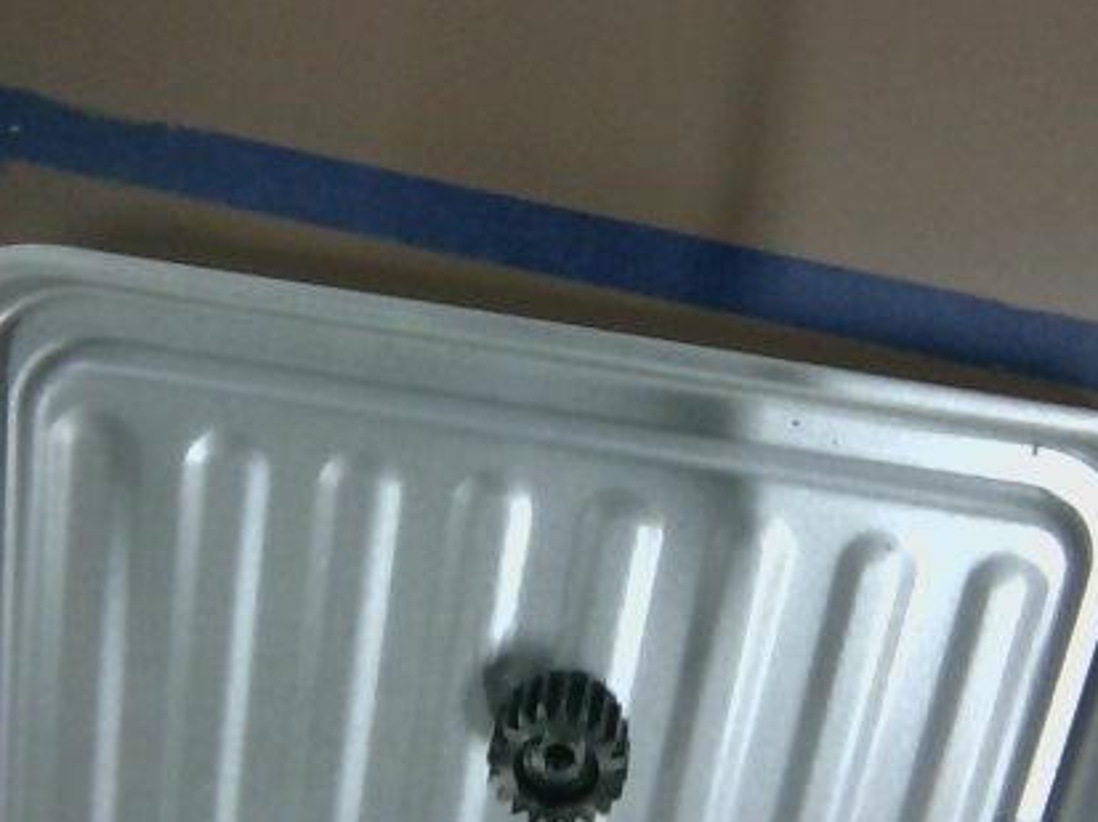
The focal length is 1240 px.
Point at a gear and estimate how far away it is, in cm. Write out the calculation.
Location: (559, 740)
Opposite edges: (490, 748), (628, 748)
Apparent size = 628 - 490 = 138 px
Physical size ≈ 2.2 cm
Depth = focal length · physical size / apparent size = 1240 · 2.2 / 138 = 19.8 cm
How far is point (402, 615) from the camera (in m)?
0.196
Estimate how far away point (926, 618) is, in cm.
19.5
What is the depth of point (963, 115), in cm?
17.4
